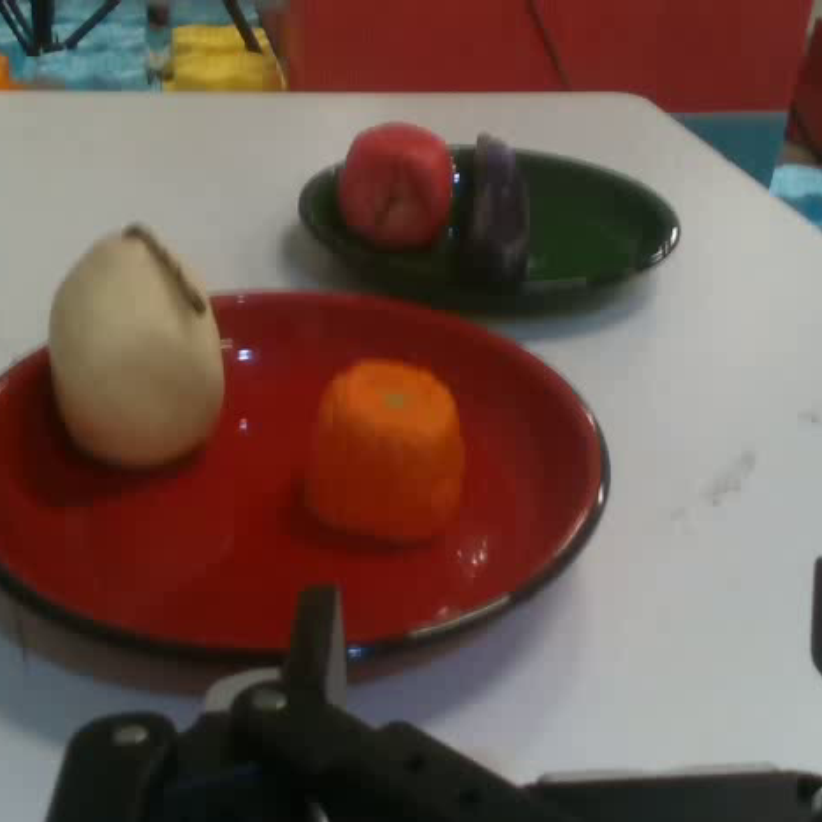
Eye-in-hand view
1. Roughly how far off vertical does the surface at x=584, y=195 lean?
~44°
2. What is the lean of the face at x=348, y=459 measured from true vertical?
~10°
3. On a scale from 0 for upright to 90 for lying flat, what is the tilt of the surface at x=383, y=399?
~83°
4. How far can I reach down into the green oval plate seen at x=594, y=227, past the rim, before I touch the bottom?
~31 millimetres
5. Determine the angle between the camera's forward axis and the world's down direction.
~59°
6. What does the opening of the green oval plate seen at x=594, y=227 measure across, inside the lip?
~205 millimetres
